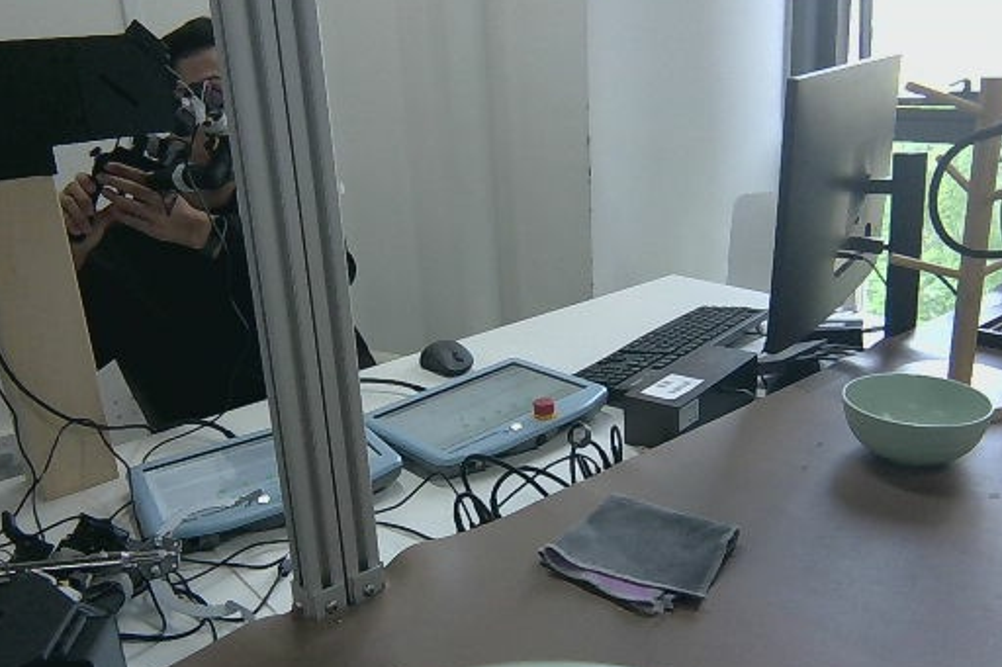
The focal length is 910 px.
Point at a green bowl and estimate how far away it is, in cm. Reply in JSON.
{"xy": [952, 417], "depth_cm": 89.5}
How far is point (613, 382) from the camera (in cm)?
133.0
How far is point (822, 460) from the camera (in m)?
0.891
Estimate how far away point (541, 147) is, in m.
2.586
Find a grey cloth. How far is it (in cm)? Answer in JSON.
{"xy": [644, 554], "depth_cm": 73.6}
